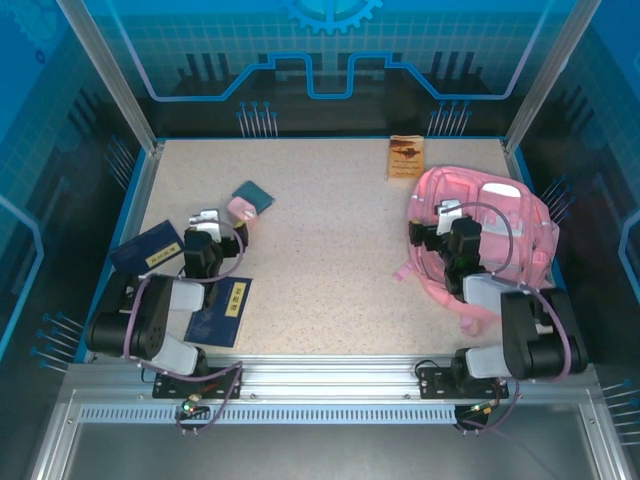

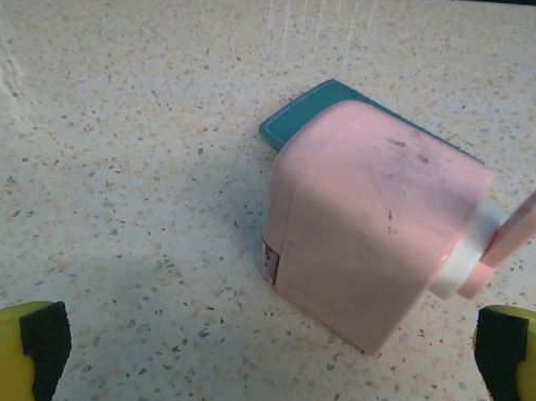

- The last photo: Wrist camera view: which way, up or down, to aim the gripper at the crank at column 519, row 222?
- up
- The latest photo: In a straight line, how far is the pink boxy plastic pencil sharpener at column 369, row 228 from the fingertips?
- 4.9 cm
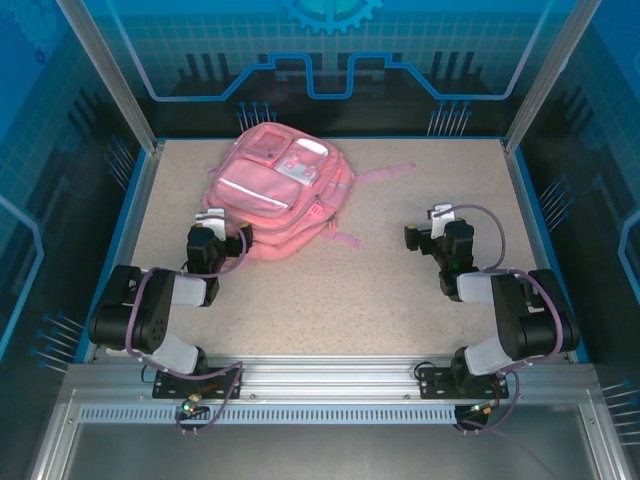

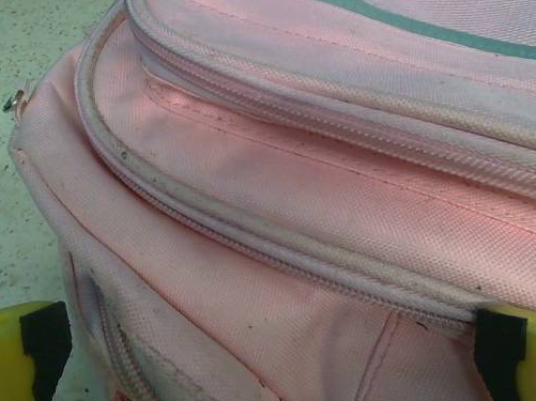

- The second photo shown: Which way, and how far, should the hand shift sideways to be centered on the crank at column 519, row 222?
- 6.3 cm to the right
